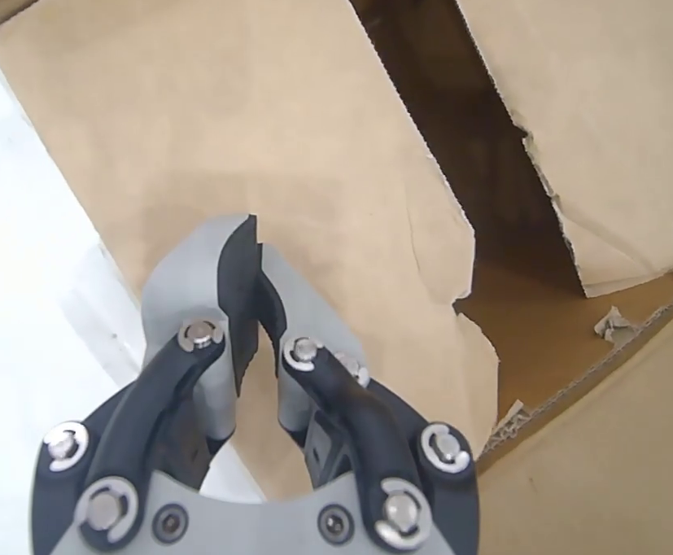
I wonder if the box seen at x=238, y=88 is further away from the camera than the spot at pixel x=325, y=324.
yes
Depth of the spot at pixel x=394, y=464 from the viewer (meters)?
About 0.070m from the camera.
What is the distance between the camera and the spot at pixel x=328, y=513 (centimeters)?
Its depth is about 6.3cm.
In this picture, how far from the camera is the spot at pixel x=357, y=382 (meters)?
Estimated at 0.087m.
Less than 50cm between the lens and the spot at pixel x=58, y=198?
yes
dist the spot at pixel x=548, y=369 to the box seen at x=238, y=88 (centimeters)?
The distance is about 18.9cm.
